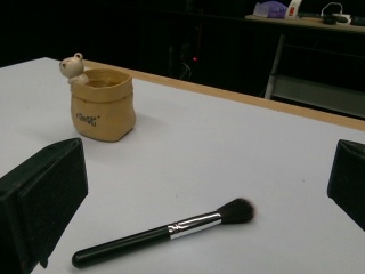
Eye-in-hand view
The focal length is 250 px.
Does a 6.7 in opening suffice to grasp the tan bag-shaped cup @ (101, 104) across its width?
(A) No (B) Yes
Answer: B
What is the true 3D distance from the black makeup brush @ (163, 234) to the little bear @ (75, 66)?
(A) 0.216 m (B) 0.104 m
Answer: A
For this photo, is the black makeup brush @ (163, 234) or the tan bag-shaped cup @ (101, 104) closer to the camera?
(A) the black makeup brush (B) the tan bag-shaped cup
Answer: A
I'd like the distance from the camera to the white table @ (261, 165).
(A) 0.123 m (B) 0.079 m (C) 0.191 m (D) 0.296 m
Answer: D
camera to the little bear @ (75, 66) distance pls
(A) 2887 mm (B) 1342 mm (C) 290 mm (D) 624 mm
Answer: C
